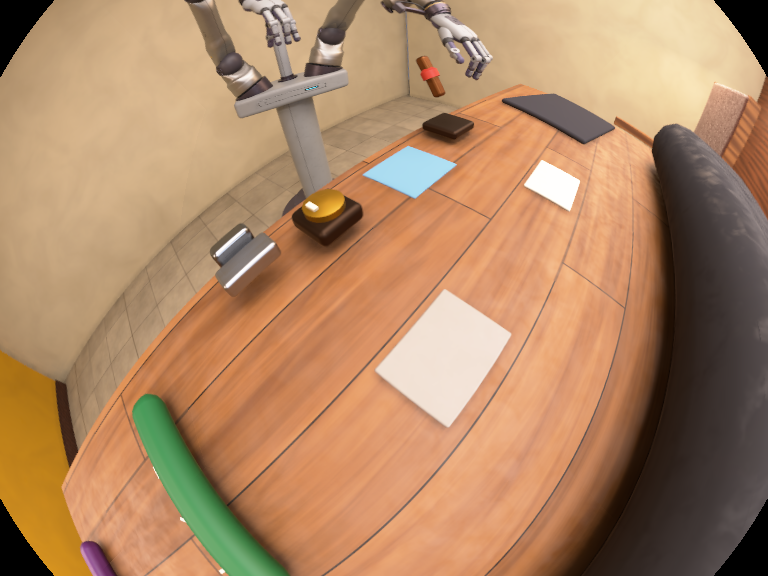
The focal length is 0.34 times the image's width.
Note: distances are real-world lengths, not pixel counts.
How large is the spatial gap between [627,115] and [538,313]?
2473mm

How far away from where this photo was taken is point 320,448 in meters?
0.23

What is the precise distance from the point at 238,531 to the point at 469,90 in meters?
3.15

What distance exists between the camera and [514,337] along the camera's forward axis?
0.28 m

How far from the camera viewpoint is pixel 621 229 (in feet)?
1.18

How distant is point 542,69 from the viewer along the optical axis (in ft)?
4.67

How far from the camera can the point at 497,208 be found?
1.285ft

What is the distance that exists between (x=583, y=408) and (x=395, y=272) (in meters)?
0.29

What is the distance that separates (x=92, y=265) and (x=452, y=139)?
2300 mm

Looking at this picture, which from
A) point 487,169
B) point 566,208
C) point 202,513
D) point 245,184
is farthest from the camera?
point 245,184

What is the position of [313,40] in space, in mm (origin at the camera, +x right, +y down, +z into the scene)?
(-576, -2022, 1425)

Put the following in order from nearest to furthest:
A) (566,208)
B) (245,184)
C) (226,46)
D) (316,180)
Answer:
(566,208) < (226,46) < (316,180) < (245,184)

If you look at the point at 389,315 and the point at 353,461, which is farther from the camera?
the point at 389,315

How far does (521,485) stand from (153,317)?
1.90 metres

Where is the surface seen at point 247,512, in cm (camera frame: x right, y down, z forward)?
(-15.2, 24.9, 18.9)

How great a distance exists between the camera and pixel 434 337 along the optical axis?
28.3 cm

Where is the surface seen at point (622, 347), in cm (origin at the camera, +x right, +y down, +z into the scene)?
(32.8, 8.2, 25.1)

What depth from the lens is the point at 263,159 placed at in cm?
187.4

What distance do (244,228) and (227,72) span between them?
3.052 ft

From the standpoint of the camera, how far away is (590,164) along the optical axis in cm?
47.6

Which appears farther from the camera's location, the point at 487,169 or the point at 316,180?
the point at 316,180

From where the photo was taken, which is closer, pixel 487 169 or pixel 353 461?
pixel 353 461

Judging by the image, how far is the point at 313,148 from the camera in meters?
1.07
